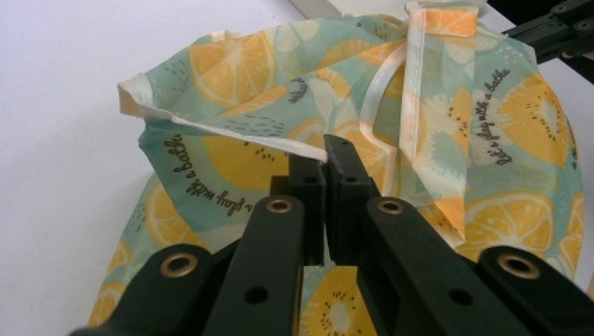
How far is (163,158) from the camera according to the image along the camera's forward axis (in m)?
0.106

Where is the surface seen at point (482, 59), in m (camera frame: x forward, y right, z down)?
(0.148, 0.091, -0.054)

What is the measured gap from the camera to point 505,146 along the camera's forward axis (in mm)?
141

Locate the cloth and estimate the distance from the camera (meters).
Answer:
(294, 90), 0.134 meters

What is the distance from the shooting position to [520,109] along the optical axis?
144 millimetres

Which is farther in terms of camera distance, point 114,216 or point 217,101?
point 114,216

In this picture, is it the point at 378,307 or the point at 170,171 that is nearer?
the point at 378,307

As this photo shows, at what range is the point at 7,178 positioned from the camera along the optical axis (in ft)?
0.581

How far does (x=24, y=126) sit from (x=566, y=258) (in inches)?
12.10

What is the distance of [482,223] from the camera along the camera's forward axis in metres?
0.136

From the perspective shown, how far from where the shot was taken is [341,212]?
0.084 m

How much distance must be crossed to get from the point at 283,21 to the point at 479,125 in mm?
241

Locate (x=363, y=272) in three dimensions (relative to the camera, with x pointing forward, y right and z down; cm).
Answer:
(8.1, 1.8, 2.8)

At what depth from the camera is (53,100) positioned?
0.208 meters

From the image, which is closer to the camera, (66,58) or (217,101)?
(217,101)

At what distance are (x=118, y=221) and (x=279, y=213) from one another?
15.0cm

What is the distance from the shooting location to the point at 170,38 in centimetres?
26.5

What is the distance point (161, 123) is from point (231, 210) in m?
0.040
